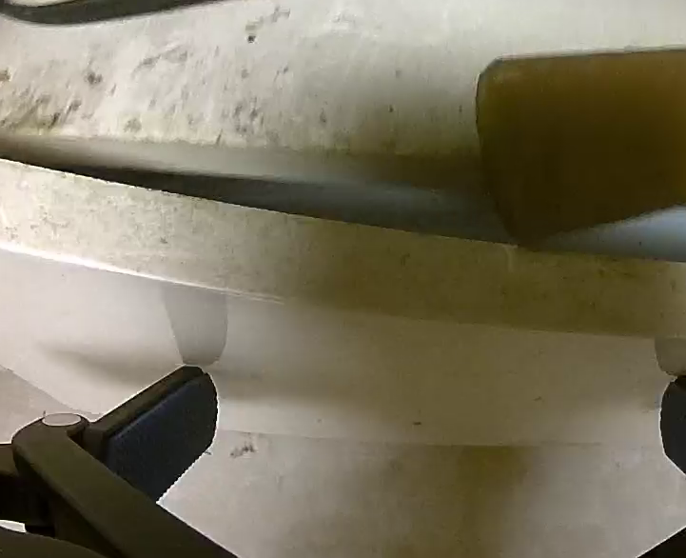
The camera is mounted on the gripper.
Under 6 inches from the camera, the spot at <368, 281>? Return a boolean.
True
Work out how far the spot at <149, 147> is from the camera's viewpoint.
That's 13.1 centimetres.
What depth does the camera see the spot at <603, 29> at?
I'd say 14.0 centimetres.
